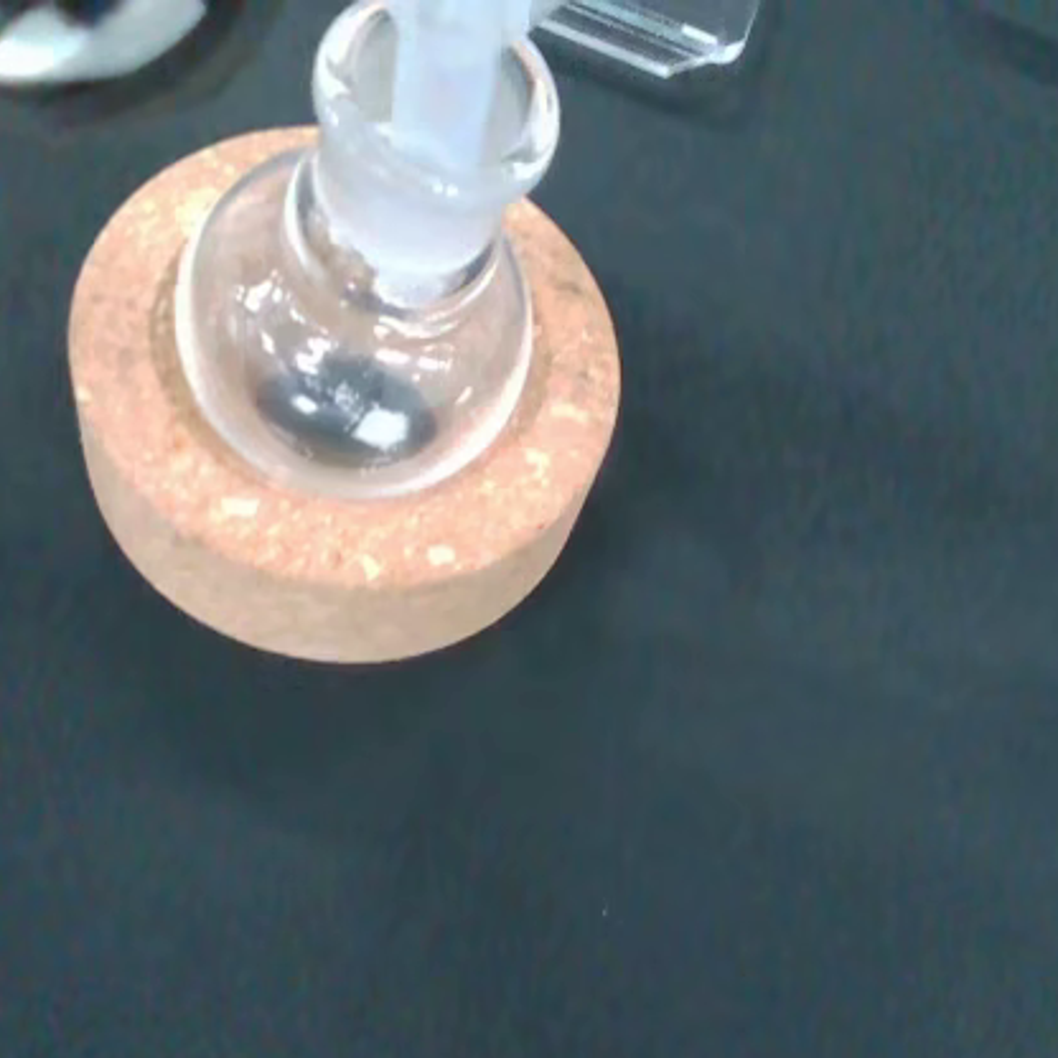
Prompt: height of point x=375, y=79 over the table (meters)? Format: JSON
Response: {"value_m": 0.083}

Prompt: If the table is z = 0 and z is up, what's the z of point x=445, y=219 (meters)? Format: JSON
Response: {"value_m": 0.067}

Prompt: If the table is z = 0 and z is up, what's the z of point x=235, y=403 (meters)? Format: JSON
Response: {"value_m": 0.033}

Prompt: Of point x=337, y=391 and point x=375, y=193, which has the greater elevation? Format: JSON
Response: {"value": "point x=375, y=193"}

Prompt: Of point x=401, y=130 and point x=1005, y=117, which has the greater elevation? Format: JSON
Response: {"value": "point x=401, y=130"}

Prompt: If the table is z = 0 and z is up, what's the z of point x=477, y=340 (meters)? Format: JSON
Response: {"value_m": 0.043}

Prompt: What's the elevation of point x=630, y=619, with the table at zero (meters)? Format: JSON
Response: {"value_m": 0.000}

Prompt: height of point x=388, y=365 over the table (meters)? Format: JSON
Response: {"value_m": 0.043}

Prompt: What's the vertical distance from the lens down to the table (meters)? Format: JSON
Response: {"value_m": 0.222}

